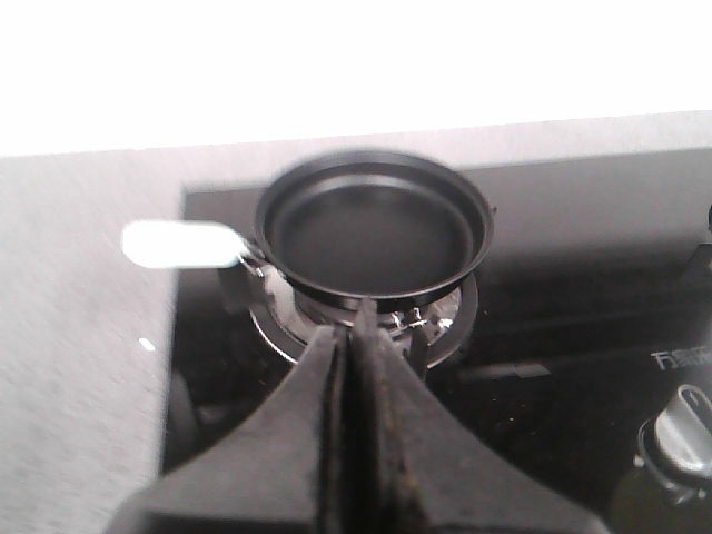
1. In terms of distance from the camera, does the point at (447, 323) exceed the point at (596, 480)? Answer yes or no.
yes
2. Estimate the camera's range to the point at (151, 46). Answer in cm.
approximately 54.8 cm
3. Could you check which is nearer to the camera, the point at (117, 407) or the point at (92, 175)?
the point at (117, 407)
4. What's the length of the vector from the point at (310, 124) to the point at (596, 480)? Answer in cm.
approximately 46.2 cm
5. Let me know the depth of the point at (560, 42). Answer in cm.
approximately 62.5 cm
6. i need the depth for the point at (310, 124)
Answer in cm.
approximately 63.7 cm
